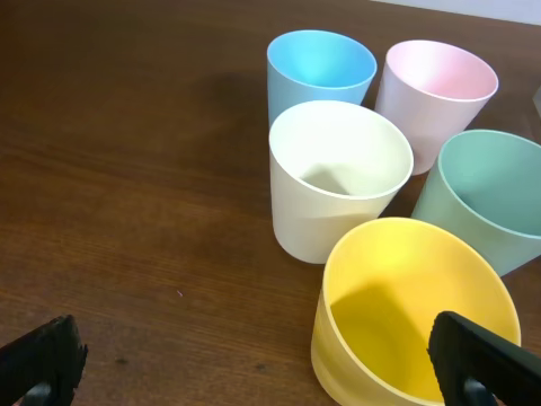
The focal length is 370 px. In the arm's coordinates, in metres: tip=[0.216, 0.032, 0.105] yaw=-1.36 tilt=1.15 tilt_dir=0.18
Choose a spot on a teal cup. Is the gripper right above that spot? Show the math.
Teal cup: at (505, 196)
Going straight down, the gripper lands: below the image
Offset right in the image ~ 0.162 m
Offset up in the image ~ 0.116 m
Image right, in the arm's axes = (cos(yaw), sin(yaw)) = (cos(-1.36), sin(-1.36)) = (0.209, -0.978)
Image up, in the arm's axes = (-sin(yaw), cos(yaw)) = (0.978, 0.209)
Move = offset right * image right + offset up * image up = 0.162 * (0.209, -0.978) + 0.116 * (0.978, 0.209) = (0.147, -0.134) m
Goal = tip + move = (0.216, 0.032) + (0.147, -0.134) = (0.363, -0.102) m
Distance to move = sqrt(0.147**2 + (-0.134)**2) = 0.199 m
Lined up (within 0.02 m)? 0.199 >= 0.02, so no
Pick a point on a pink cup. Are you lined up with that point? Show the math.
Pink cup: at (455, 88)
Going straight down, the gripper lands: below the image
Offset right in the image ~ 0.155 m
Offset up in the image ~ 0.212 m
Image right, in the arm's axes = (cos(yaw), sin(yaw)) = (cos(-1.36), sin(-1.36)) = (0.209, -0.978)
Image up, in the arm's axes = (-sin(yaw), cos(yaw)) = (0.978, 0.209)
Move = offset right * image right + offset up * image up = 0.155 * (0.209, -0.978) + 0.212 * (0.978, 0.209) = (0.240, -0.107) m
Goal = tip + move = (0.216, 0.032) + (0.240, -0.107) = (0.456, -0.075) m
Distance to move = sqrt(0.240**2 + (-0.107)**2) = 0.263 m
Lined up (within 0.02 m)? 0.263 >= 0.02, so no
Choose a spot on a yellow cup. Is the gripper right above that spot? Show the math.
Yellow cup: at (406, 272)
Going straight down, the gripper lands: below the image
Offset right in the image ~ 0.078 m
Offset up in the image ~ 0.056 m
Image right, in the arm's axes = (cos(yaw), sin(yaw)) = (cos(-1.36), sin(-1.36)) = (0.209, -0.978)
Image up, in the arm's axes = (-sin(yaw), cos(yaw)) = (0.978, 0.209)
Move = offset right * image right + offset up * image up = 0.078 * (0.209, -0.978) + 0.056 * (0.978, 0.209) = (0.071, -0.065) m
Goal = tip + move = (0.216, 0.032) + (0.071, -0.065) = (0.287, -0.033) m
Distance to move = sqrt(0.071**2 + (-0.065)**2) = 0.096 m
Lined up (within 0.02 m)? 0.096 >= 0.02, so no
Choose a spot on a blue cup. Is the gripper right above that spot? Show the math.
Blue cup: at (320, 63)
Going straight down, the gripper lands: below the image
Offset right in the image ~ 0.051 m
Offset up in the image ~ 0.232 m
Image right, in the arm's axes = (cos(yaw), sin(yaw)) = (cos(-1.36), sin(-1.36)) = (0.209, -0.978)
Image up, in the arm's axes = (-sin(yaw), cos(yaw)) = (0.978, 0.209)
Move = offset right * image right + offset up * image up = 0.051 * (0.209, -0.978) + 0.232 * (0.978, 0.209) = (0.238, -0.001) m
Goal = tip + move = (0.216, 0.032) + (0.238, -0.001) = (0.454, 0.031) m
Distance to move = sqrt(0.238**2 + (-0.001)**2) = 0.238 m
Lined up (within 0.02 m)? 0.238 >= 0.02, so no
